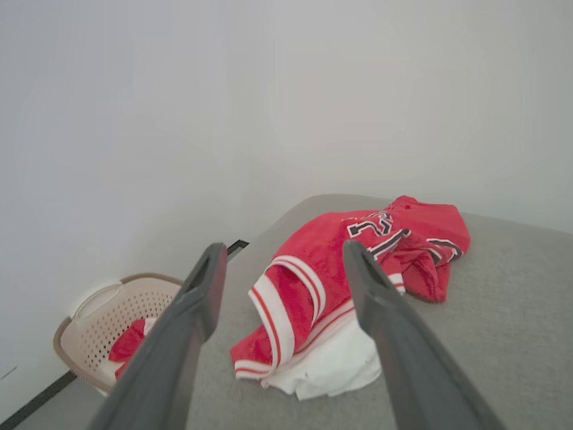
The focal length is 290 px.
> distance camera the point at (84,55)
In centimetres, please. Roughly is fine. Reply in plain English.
The distance between the lens and the point at (84,55) is 51 centimetres.
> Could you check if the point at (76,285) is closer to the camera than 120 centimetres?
Yes
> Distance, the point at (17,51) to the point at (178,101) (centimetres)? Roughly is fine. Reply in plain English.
The straight-line distance between the point at (17,51) and the point at (178,101) is 32 centimetres.
